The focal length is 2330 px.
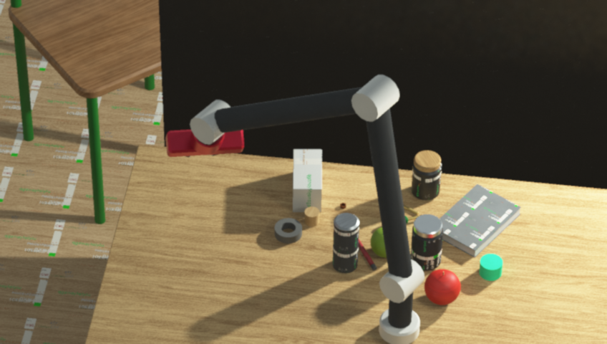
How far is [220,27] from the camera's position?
17.621ft

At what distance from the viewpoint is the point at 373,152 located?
4472mm

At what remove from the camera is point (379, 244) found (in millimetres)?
4900

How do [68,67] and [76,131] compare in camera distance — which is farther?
[76,131]

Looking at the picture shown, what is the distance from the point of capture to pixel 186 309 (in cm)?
482.2

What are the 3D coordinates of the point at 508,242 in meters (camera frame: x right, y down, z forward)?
(0.438, 0.151, 4.975)

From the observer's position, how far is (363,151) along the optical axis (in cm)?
557.6

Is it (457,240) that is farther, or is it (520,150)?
(520,150)

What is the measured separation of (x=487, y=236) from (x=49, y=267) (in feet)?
4.64

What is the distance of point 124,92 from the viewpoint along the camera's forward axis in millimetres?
6406

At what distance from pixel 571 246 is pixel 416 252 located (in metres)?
0.35

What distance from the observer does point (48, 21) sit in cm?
590.6

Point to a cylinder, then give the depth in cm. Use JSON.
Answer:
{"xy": [311, 216], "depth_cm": 498.4}

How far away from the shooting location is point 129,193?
5.07 meters

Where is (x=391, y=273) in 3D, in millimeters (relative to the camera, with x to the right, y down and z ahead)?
(176, 202, 4646)

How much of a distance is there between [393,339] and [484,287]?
25.9 cm

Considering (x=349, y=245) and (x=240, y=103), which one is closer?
(x=349, y=245)

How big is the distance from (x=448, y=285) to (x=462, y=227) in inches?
8.66
